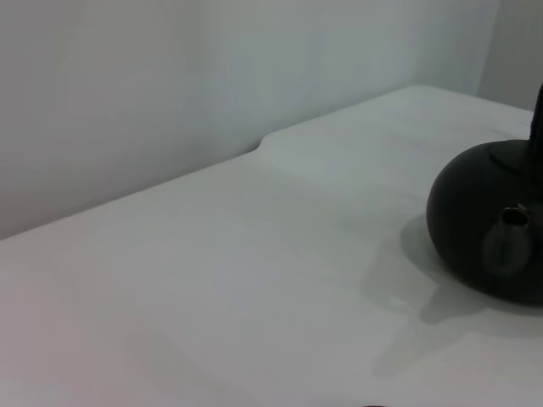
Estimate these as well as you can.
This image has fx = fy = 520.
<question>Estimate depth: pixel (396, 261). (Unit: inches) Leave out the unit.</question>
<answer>15.3</answer>
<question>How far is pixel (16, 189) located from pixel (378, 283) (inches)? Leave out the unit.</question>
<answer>11.3</answer>
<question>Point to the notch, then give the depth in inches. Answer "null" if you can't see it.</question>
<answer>(264, 140), 23.2 inches</answer>
